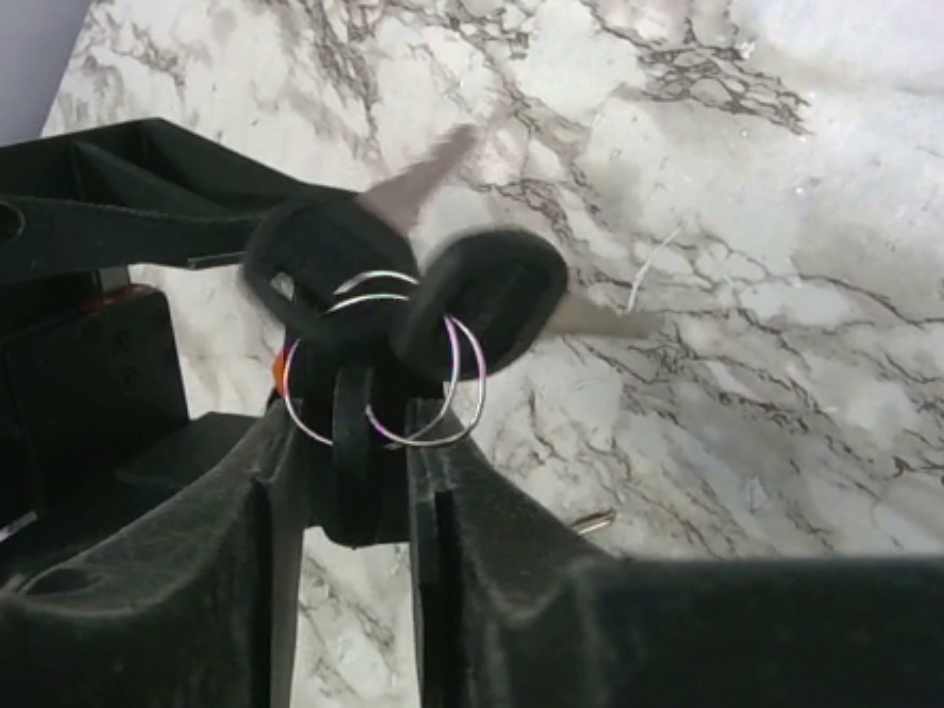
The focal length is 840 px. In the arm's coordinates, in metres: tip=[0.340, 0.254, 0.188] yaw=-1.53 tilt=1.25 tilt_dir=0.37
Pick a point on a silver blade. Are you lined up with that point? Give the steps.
Silver blade: at (578, 316)
Where the gripper would land if it went straight down: (738, 448)
Offset right in the picture: about -0.055 m
Offset up in the picture: about 0.052 m
Picture right, in the arm's axes = (cos(yaw), sin(yaw)) = (cos(-1.53), sin(-1.53)) = (0.041, -0.999)
Picture up, in the arm's axes = (-sin(yaw), cos(yaw)) = (0.999, 0.041)
Move = offset right * picture right + offset up * picture up = -0.055 * (0.041, -0.999) + 0.052 * (0.999, 0.041) = (0.050, 0.057) m
Target = tip + move = (0.340, 0.254) + (0.050, 0.057) = (0.390, 0.311) m
Length of the move = sqrt(0.050^2 + 0.057^2) = 0.076 m
Lined up (within 0.02 m)? 0.076 >= 0.02, so no
